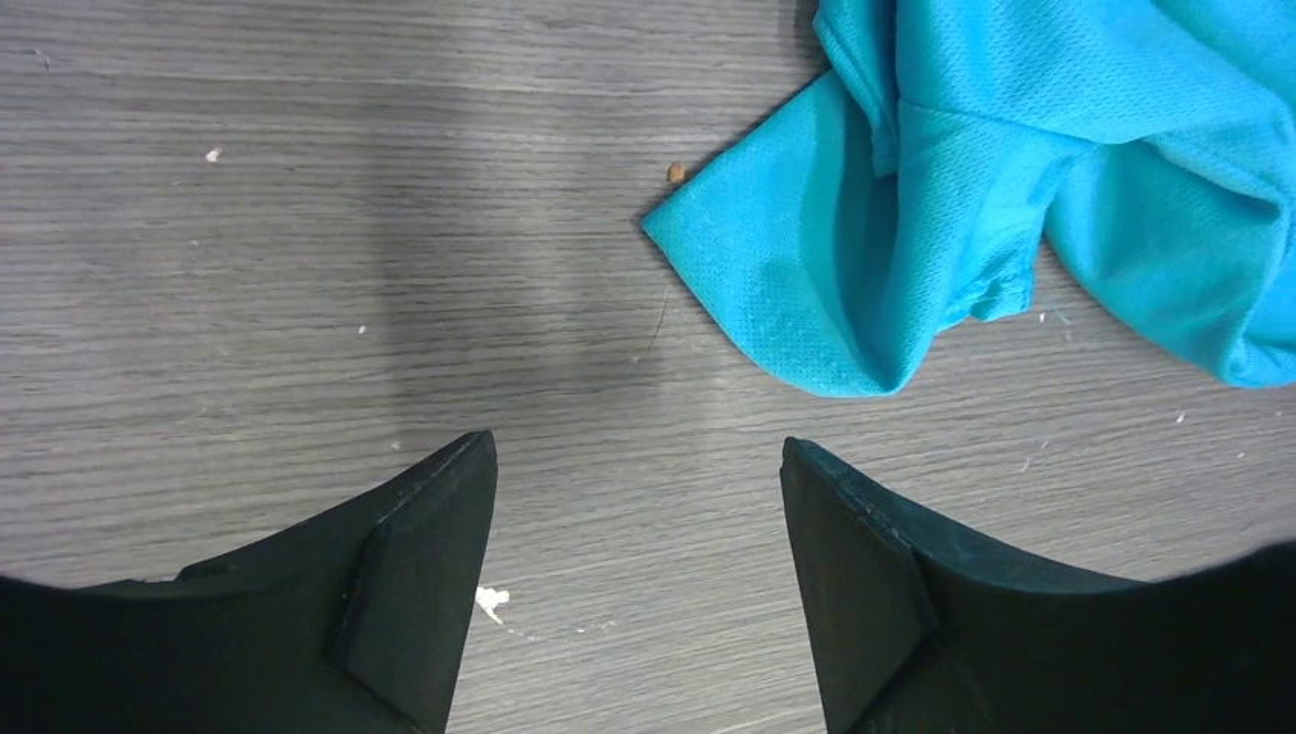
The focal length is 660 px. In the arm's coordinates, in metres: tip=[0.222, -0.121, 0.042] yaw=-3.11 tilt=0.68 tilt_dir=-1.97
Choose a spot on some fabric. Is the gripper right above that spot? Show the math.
Fabric: pixel (1006, 121)
Going straight down, the gripper lands at: (598, 407)
Gap right in the picture ~ 0.083 m
Gap up in the picture ~ 0.072 m
Picture right, in the arm's axes = (cos(yaw), sin(yaw)) = (cos(-3.11), sin(-3.11)) = (-1.000, -0.032)
Picture up, in the arm's axes = (-sin(yaw), cos(yaw)) = (0.032, -1.000)
Move = gap right * picture right + gap up * picture up = 0.083 * (-1.000, -0.032) + 0.072 * (0.032, -1.000) = (-0.081, -0.075) m
Goal = tip + move = (0.222, -0.121) + (-0.081, -0.075) = (0.141, -0.196) m
Distance to move = sqrt((-0.081)**2 + (-0.075)**2) = 0.110 m
Lined up (within 0.02 m)? 0.110 >= 0.02, so no
